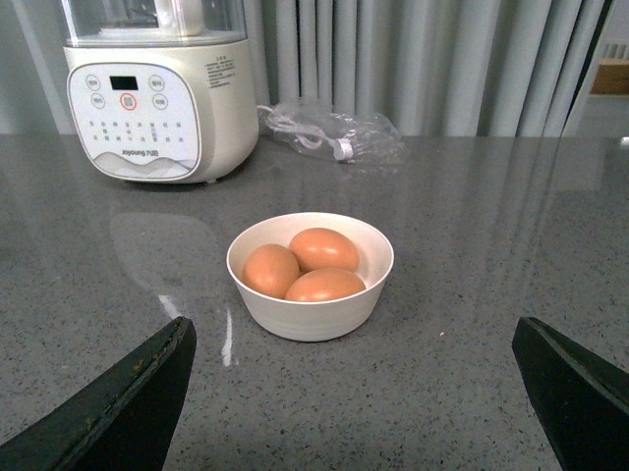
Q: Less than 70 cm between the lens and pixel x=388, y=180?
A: Yes
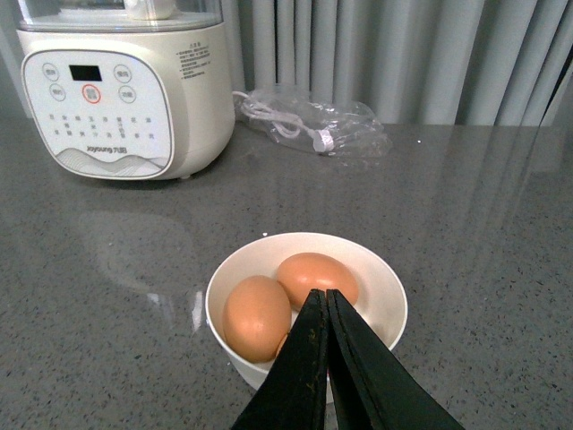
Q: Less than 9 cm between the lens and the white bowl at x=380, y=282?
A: No
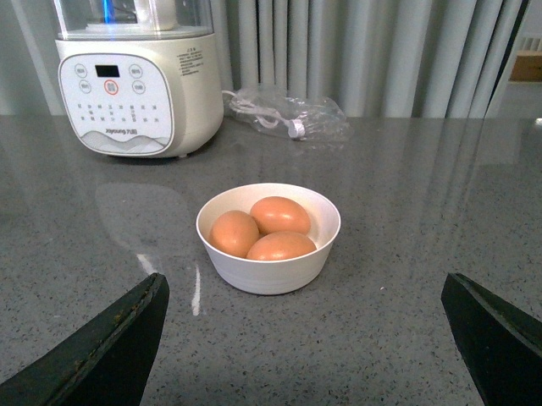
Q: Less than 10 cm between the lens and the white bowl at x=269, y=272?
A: No
